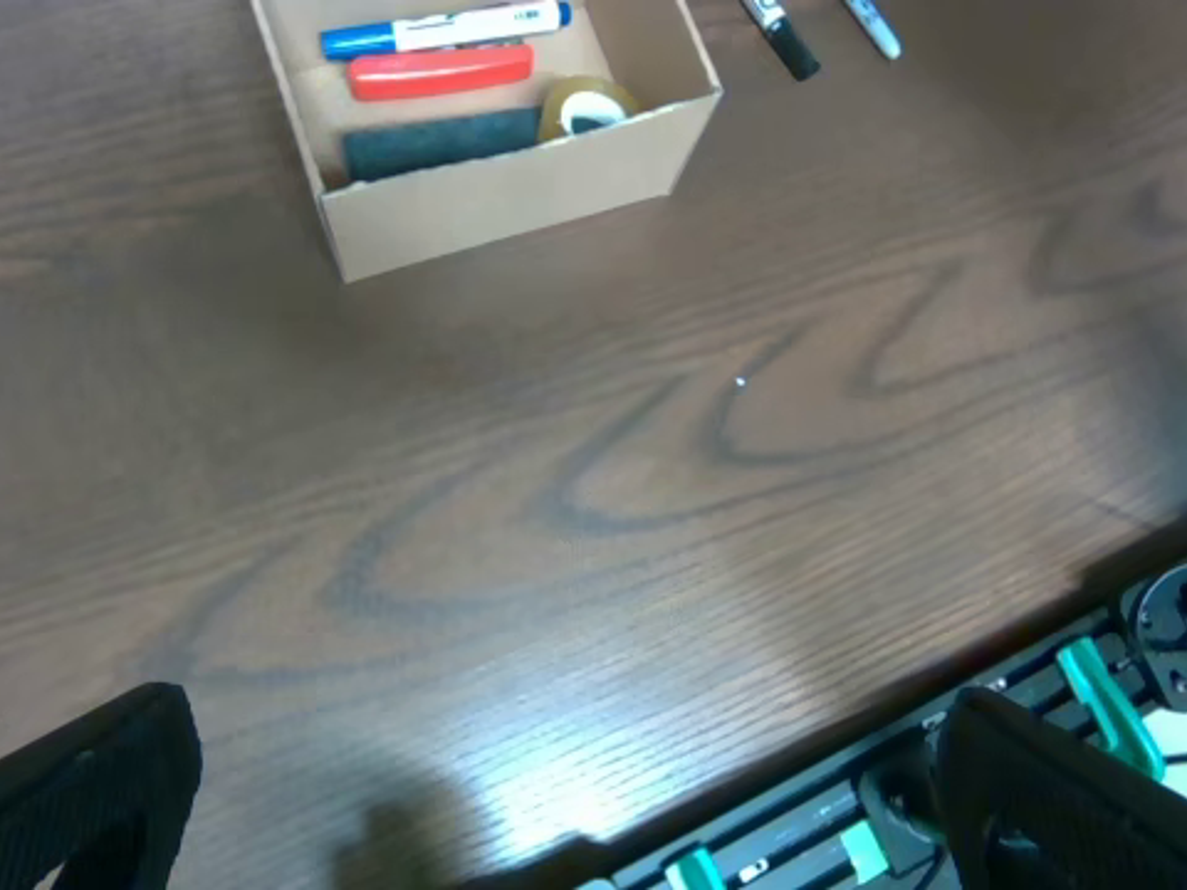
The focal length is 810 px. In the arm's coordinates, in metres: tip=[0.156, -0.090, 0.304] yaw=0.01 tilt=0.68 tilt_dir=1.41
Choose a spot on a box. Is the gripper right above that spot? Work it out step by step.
Box: pixel (424, 213)
Spot straight below the gripper: (469, 647)
Error right in the image ≈ -0.029 m
Error up in the image ≈ 0.199 m
Image right, in the arm's axes = (cos(yaw), sin(yaw)) = (cos(0.01), sin(0.01)) = (1.000, 0.010)
Image up, in the arm's axes = (-sin(yaw), cos(yaw)) = (-0.010, 1.000)
Move = error right * image right + error up * image up = -0.029 * (1.000, 0.010) + 0.199 * (-0.010, 1.000) = (-0.031, 0.199) m
Goal = tip + move = (0.156, -0.090) + (-0.031, 0.199) = (0.125, 0.109) m
Distance to move = sqrt((-0.031)^2 + 0.199^2) = 0.201 m
Lined up (within 0.02 m)? 0.201 >= 0.02, so no
